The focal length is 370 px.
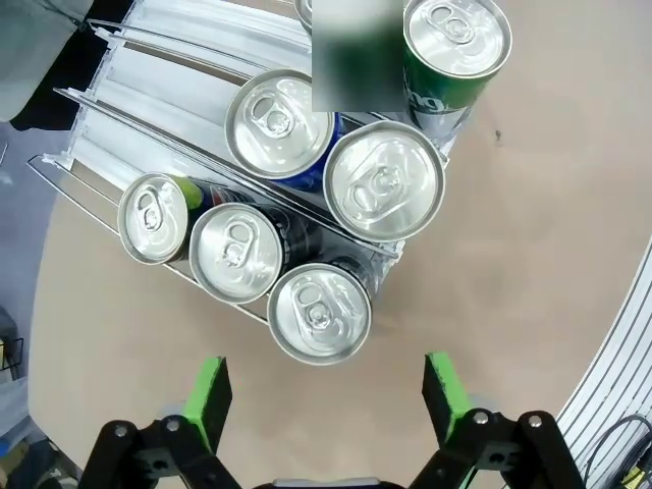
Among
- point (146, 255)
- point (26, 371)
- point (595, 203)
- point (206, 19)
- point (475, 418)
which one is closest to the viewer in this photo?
point (475, 418)

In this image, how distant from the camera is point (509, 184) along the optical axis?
0.273m

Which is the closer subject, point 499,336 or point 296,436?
point 499,336

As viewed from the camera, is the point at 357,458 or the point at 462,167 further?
the point at 357,458

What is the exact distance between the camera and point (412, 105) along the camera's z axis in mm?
214

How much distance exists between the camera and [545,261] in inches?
10.75

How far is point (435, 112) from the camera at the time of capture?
0.198m

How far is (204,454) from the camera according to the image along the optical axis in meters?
0.084

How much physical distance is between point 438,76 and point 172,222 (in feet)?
0.511

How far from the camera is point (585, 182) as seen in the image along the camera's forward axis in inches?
10.26

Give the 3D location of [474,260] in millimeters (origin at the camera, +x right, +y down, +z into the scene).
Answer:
(119, 11, 284)

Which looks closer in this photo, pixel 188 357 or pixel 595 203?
pixel 595 203

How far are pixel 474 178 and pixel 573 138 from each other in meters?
0.104

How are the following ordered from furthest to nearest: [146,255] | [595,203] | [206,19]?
[206,19]
[595,203]
[146,255]

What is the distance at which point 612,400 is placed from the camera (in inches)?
10.55

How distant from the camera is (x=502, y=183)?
274 millimetres

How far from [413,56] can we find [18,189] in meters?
2.152

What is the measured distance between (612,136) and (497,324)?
20.6cm

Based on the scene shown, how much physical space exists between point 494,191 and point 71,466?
2545 mm

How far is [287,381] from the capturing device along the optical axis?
1.046 feet

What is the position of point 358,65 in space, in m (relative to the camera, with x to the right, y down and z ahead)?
(0.015, -0.091, 0.169)

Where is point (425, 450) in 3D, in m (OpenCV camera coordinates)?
(0.092, 0.194, 0.304)

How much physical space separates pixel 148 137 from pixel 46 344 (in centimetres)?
31.8
